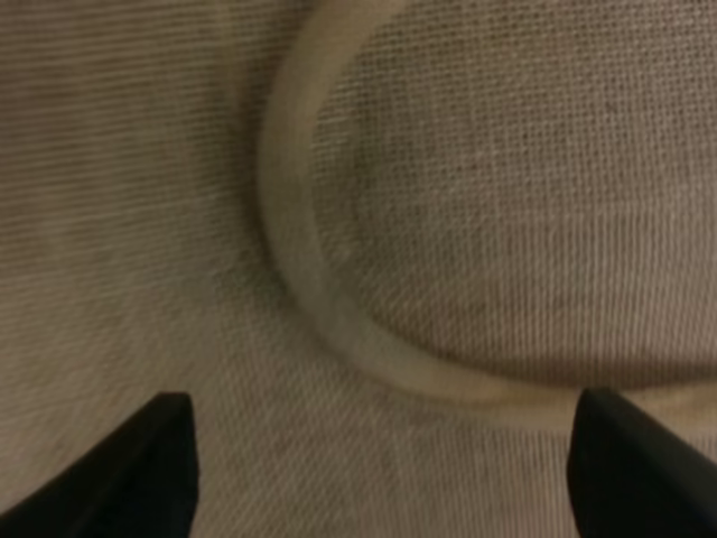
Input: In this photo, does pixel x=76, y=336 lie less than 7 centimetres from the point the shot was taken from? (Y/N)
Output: N
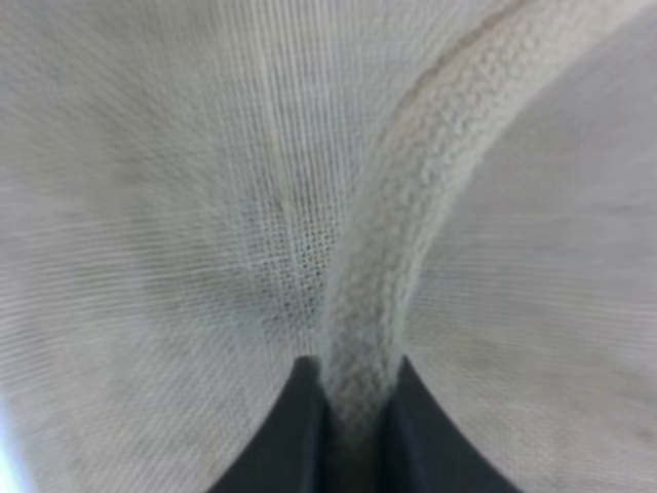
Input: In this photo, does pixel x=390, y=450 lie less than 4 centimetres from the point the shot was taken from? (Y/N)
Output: N
